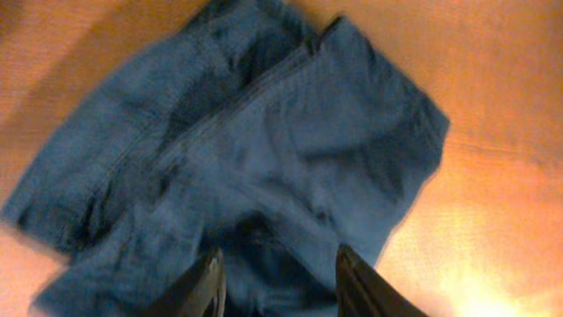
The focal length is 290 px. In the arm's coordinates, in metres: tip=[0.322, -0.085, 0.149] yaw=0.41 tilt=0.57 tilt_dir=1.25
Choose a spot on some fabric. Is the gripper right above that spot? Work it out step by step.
Fabric: pixel (251, 145)
Spot straight below the gripper: (207, 190)
Error right in the picture: about 0.037 m
Error up in the picture: about 0.037 m
Picture right, in the arm's axes = (cos(yaw), sin(yaw)) = (cos(0.41), sin(0.41)) = (0.917, 0.399)
Picture up, in the arm's axes = (-sin(yaw), cos(yaw)) = (-0.399, 0.917)
Move = error right * picture right + error up * picture up = 0.037 * (0.917, 0.399) + 0.037 * (-0.399, 0.917) = (0.019, 0.049) m
Target = tip + move = (0.322, -0.085) + (0.019, 0.049) = (0.341, -0.036) m
Distance to move = sqrt(0.019^2 + 0.049^2) = 0.053 m
Lined up (within 0.02 m)? 0.053 >= 0.02, so no
